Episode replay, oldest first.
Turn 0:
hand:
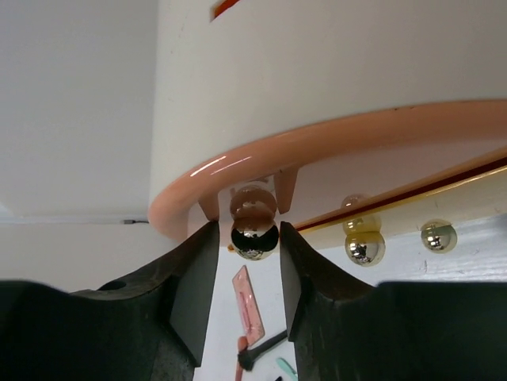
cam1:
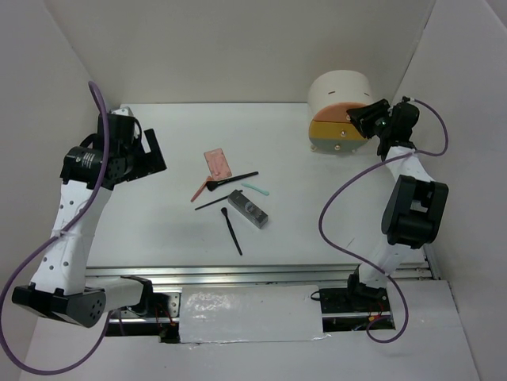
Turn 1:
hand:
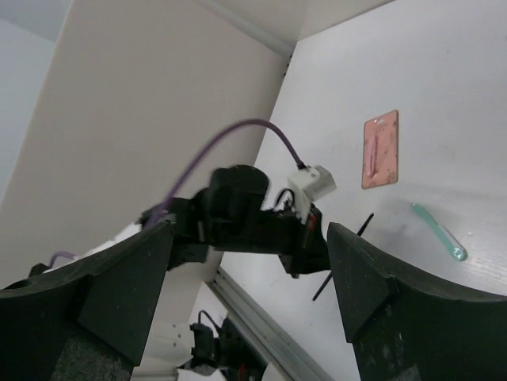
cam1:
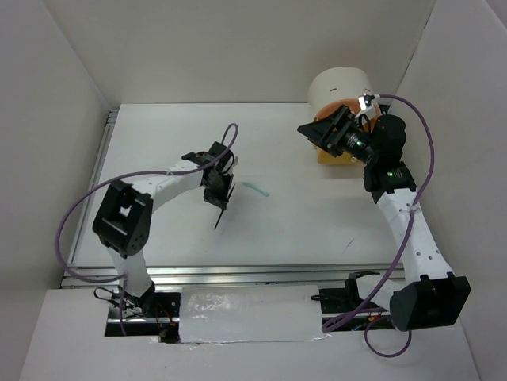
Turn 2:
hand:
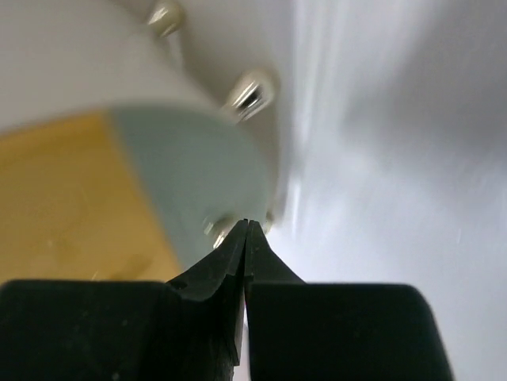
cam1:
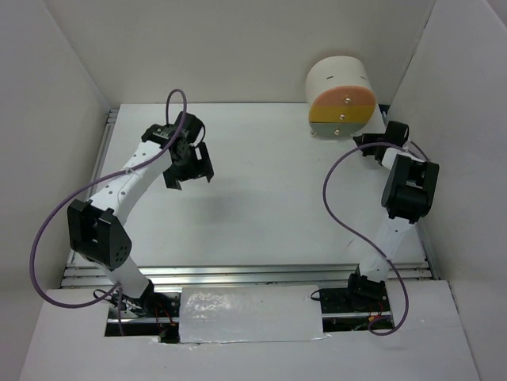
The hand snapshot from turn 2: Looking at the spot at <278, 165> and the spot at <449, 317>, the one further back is the spot at <278, 165>.
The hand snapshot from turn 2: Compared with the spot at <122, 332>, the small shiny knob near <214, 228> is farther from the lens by 16.8 centimetres.
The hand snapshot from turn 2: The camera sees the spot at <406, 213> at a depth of 14.0 centimetres.
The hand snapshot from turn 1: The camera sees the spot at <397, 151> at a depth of 51.4 centimetres.
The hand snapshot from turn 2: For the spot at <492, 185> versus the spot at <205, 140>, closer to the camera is the spot at <492, 185>.
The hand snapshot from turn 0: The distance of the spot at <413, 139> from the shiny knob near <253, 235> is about 7.8 centimetres.
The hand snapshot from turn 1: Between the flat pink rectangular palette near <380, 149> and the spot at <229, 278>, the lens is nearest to the flat pink rectangular palette near <380, 149>.
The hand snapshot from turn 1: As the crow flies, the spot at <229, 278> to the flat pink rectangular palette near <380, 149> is 53.0 centimetres.
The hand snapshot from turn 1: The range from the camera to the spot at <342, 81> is 69.0 centimetres.
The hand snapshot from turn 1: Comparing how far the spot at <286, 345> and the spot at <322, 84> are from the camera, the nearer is the spot at <286, 345>.
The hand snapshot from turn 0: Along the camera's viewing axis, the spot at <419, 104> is 7.1 centimetres out.
